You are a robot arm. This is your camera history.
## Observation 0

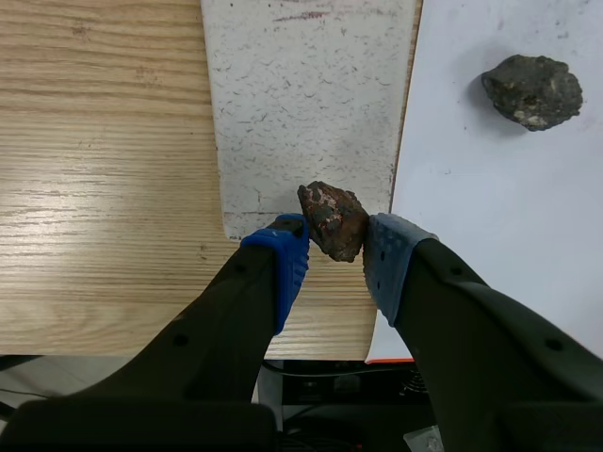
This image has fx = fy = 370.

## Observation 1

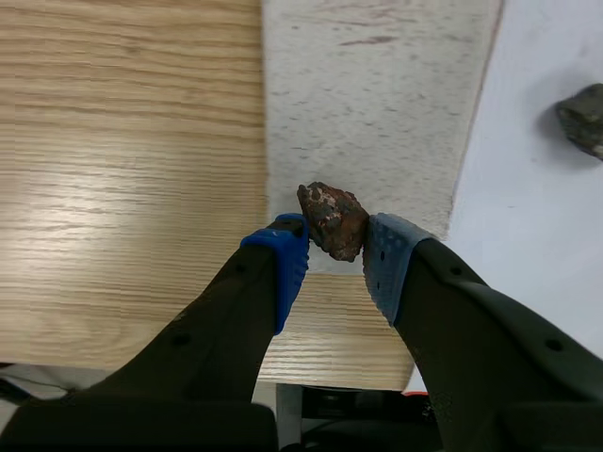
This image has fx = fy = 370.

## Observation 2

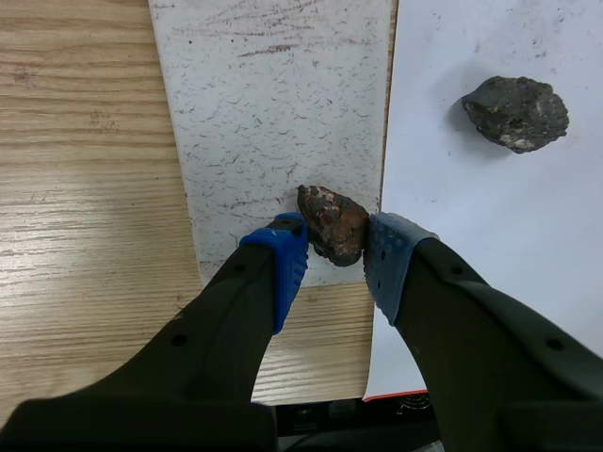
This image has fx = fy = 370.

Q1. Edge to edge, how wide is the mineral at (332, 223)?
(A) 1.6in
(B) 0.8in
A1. B

